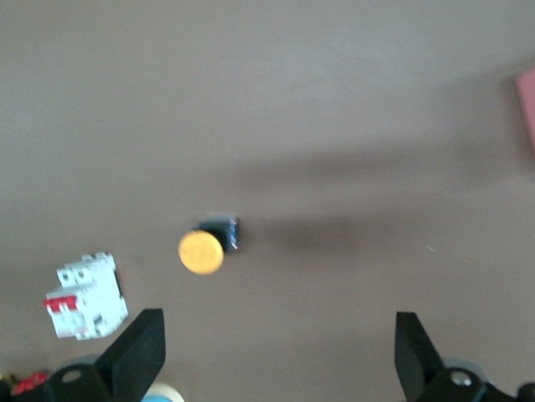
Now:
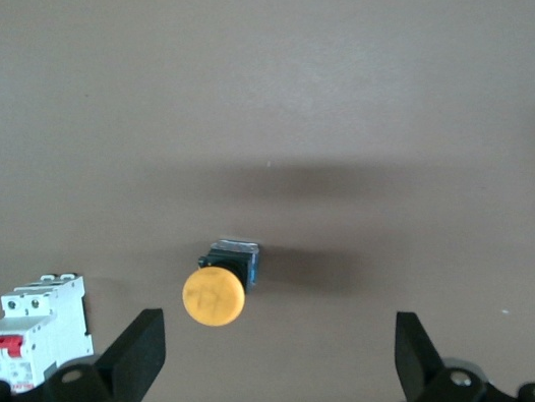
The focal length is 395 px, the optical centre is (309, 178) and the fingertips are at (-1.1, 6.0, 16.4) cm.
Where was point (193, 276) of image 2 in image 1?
[185, 239]
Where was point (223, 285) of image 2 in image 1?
[206, 243]
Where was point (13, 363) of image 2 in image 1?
[73, 315]
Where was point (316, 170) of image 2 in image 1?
[272, 156]
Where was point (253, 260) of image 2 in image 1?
[232, 227]
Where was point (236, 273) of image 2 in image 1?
[217, 236]
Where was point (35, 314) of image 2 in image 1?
[82, 282]
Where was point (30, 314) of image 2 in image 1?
[79, 283]
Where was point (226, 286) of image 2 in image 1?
[208, 244]
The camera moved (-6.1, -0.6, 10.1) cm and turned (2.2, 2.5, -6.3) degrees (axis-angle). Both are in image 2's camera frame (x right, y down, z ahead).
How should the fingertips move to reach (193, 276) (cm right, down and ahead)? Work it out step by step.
In image 1: (185, 239)
Lens distortion: small
With the camera's turn undone = (185, 239) rotated by (-2.2, -2.5, 6.3) degrees = (158, 240)
Parallax in y = 240 − 276 = -36 px
Pixels from centre = 240 − 178 = 62 px
Depth = (focal length × move down − pixels from centre × move ahead) ÷ parallax = (395 × (-0.6) − 62 × 10.1) ÷ (-36) = (-237 − 626.2) ÷ (-36) = -863.2 ÷ (-36) = 24.0 cm
Right of the camera = (x − centre x) × depth ÷ focal length = (193 − 309) × 24.0 ÷ 395 = -7.0 cm
Down from the camera = (y − centre y) × depth ÷ focal length = (276 − 178) × 24.0 ÷ 395 = 6.0 cm
Offset = (right, down, depth) − fingertips = (-7.0, 6.0, 24.0) − (-1.1, 6.0, 16.4) = (-5.9, 0.0, 7.6) cm
Would the fingertips close on that exact spot? no
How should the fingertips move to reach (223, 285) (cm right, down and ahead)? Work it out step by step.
In image 1: (206, 243)
Lens distortion: small
With the camera's turn undone = (206, 243) rotated by (-2.2, -2.5, 6.3) degrees = (179, 247)
Parallax in x = 179 − 223 = -44 px
Pixels from centre = 179 − 309 = -130 px
Depth = (focal length × move right − pixels from centre × move ahead) ÷ parallax = (395 × (-6.1) − (-130) × 10.1) ÷ (-44) = (-2409.5 − (-1313)) ÷ (-44) = -1096.5 ÷ (-44) = 24.9 cm
Right of the camera = (x − centre x) × depth ÷ focal length = (223 − 309) × 24.9 ÷ 395 = -5.4 cm
Down from the camera = (y − centre y) × depth ÷ focal length = (285 − 178) × 24.9 ÷ 395 = 6.7 cm
Offset = (right, down, depth) − fingertips = (-5.4, 6.7, 24.9) − (-1.1, 6.0, 16.4) = (-4.3, 0.7, 8.5) cm
Would the fingertips close on that exact spot? no
